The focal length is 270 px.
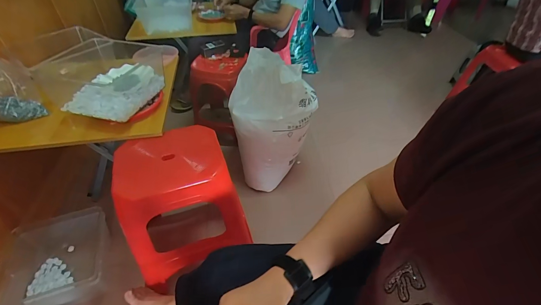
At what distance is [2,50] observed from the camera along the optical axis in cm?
107.4

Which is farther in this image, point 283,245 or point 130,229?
point 130,229

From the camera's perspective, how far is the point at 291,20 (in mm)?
1589

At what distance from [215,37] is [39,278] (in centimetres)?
137.3

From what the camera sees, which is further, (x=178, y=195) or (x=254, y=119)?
(x=254, y=119)

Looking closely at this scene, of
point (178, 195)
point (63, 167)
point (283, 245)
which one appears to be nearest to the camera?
point (283, 245)

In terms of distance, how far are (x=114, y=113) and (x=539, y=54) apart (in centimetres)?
183.2

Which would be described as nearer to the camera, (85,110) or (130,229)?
(130,229)

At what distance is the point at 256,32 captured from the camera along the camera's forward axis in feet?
5.531

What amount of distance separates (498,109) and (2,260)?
54.26 inches

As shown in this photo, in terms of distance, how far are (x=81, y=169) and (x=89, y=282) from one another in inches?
23.37

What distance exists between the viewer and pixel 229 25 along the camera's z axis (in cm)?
174.5

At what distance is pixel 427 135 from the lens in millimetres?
276

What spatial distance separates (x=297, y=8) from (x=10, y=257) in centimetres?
174.7

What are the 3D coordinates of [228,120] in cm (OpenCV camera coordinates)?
(-27.0, -20.9, 176.9)

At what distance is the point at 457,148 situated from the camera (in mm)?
237

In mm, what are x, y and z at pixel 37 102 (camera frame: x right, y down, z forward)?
(-833, -177, 978)

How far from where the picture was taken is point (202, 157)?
87.8 centimetres

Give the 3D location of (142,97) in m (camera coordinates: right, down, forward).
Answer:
(-0.439, -0.188, 0.941)

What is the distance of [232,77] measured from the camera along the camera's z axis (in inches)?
53.98

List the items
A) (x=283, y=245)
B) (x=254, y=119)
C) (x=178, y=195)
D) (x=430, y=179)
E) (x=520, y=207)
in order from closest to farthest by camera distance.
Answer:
(x=520, y=207)
(x=430, y=179)
(x=283, y=245)
(x=178, y=195)
(x=254, y=119)

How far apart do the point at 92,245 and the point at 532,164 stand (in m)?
1.303

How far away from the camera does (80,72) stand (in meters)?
1.126
